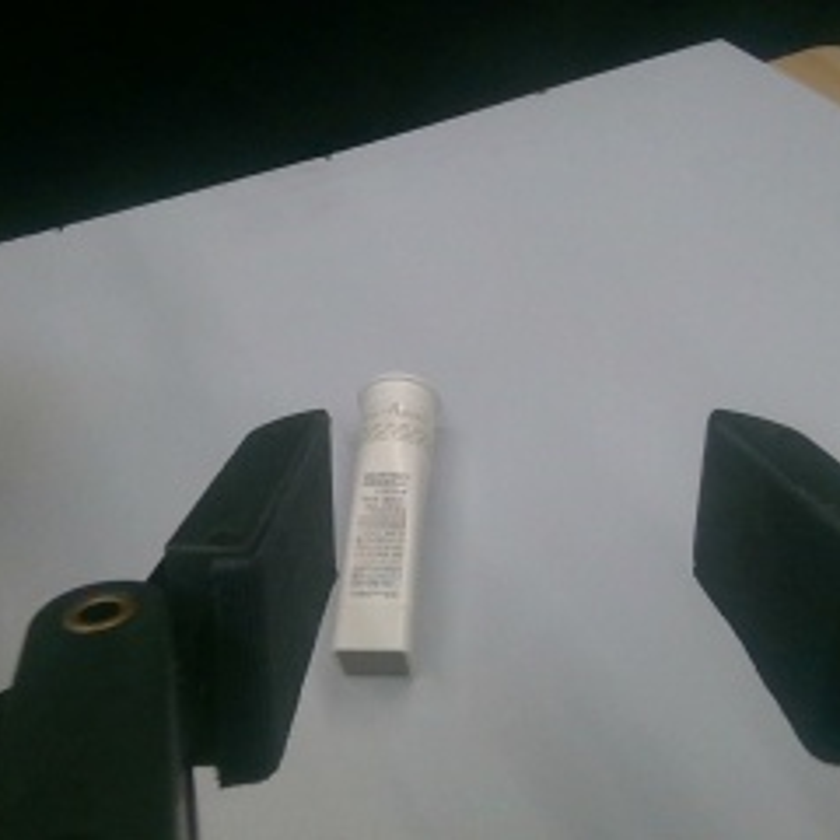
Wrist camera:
camera depth of the white tube at (390, 523) (metres): 0.208
the white tube at (390, 523) real width (metres): 0.019
